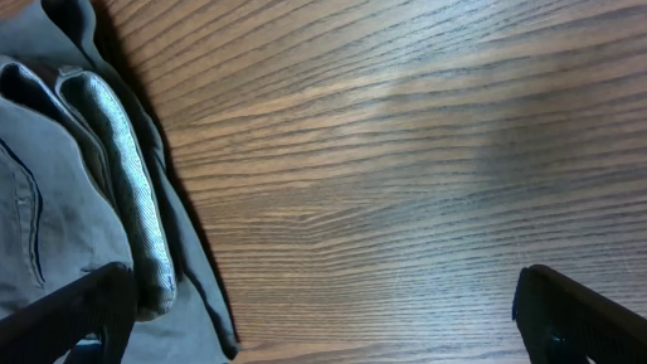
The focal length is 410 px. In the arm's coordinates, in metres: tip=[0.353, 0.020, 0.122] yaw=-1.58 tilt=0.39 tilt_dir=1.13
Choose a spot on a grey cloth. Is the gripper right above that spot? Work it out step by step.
Grey cloth: at (35, 176)
Going straight down, the gripper lands at: (415, 139)
Gap right in the picture ≈ -0.256 m
Gap up in the picture ≈ -0.046 m
Picture right, in the arm's axes = (cos(yaw), sin(yaw)) = (cos(-1.58), sin(-1.58)) = (-0.009, -1.000)
Picture up, in the arm's axes = (-sin(yaw), cos(yaw)) = (1.000, -0.009)
Move = gap right · picture right + gap up · picture up = -0.256 · (-0.009, -1.000) + (-0.046) · (1.000, -0.009) = (-0.044, 0.256) m
Goal = tip + move = (0.353, 0.020) + (-0.044, 0.256) = (0.309, 0.276) m
Length of the move = √((-0.044)² + 0.256²) = 0.260 m
Lined up (within 0.02 m)? 0.260 ≥ 0.02, so no
